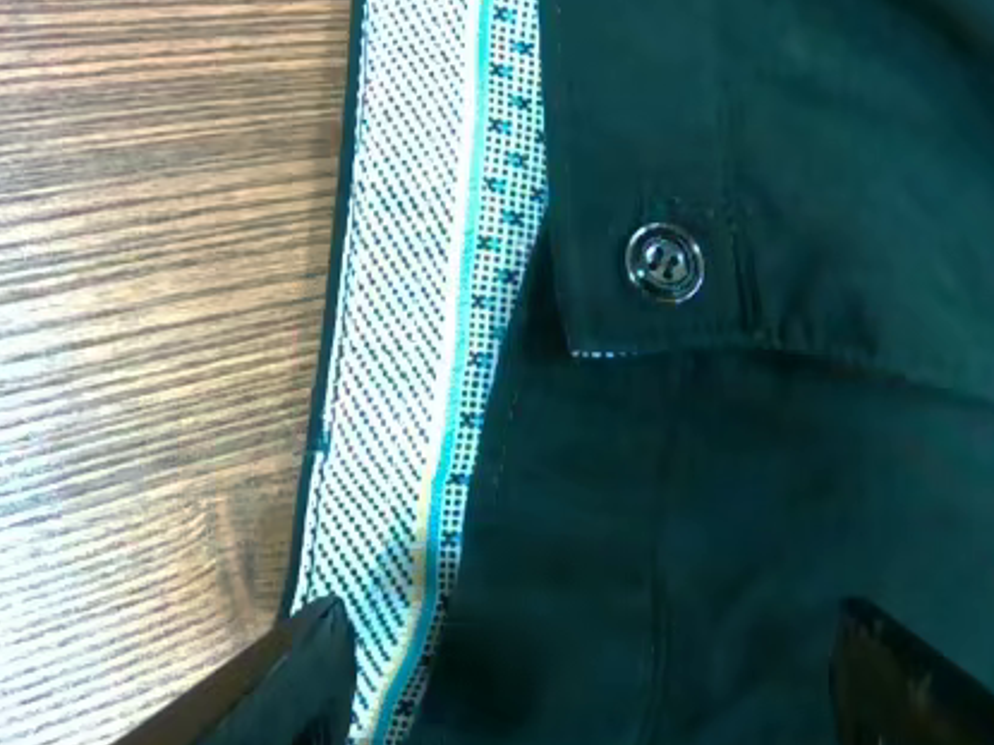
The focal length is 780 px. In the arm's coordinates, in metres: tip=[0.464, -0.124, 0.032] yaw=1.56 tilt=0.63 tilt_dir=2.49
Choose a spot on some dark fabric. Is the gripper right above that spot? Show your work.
Dark fabric: pixel (990, 406)
Going straight down, the gripper lands at: (515, 578)
Gap right in the image ~ 0.104 m
Gap up in the image ~ 0.027 m
Image right, in the arm's axes = (cos(yaw), sin(yaw)) = (cos(1.56), sin(1.56)) = (0.011, 1.000)
Image up, in the arm's axes = (-sin(yaw), cos(yaw)) = (-1.000, 0.011)
Move = gap right * image right + gap up * image up = 0.104 * (0.011, 1.000) + 0.027 * (-1.000, 0.011) = (-0.026, 0.104) m
New position = tip + move = (0.464, -0.124) + (-0.026, 0.104) = (0.438, -0.020) m
Length of the move = sqrt((-0.026)**2 + 0.104**2) = 0.107 m
Lined up (within 0.02 m)? 0.107 >= 0.02, so no
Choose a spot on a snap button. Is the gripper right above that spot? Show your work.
Snap button: pixel (664, 262)
Going straight down, the gripper lands at: (515, 578)
Gap right in the image ~ 0.026 m
Gap up in the image ~ 0.052 m
Image right, in the arm's axes = (cos(yaw), sin(yaw)) = (cos(1.56), sin(1.56)) = (0.011, 1.000)
Image up, in the arm's axes = (-sin(yaw), cos(yaw)) = (-1.000, 0.011)
Move = gap right * image right + gap up * image up = 0.026 * (0.011, 1.000) + 0.052 * (-1.000, 0.011) = (-0.052, 0.027) m
New position = tip + move = (0.464, -0.124) + (-0.052, 0.027) = (0.412, -0.097) m
Length of the move = sqrt((-0.052)**2 + 0.027**2) = 0.059 m
Lined up (within 0.02 m)? 0.059 >= 0.02, so no
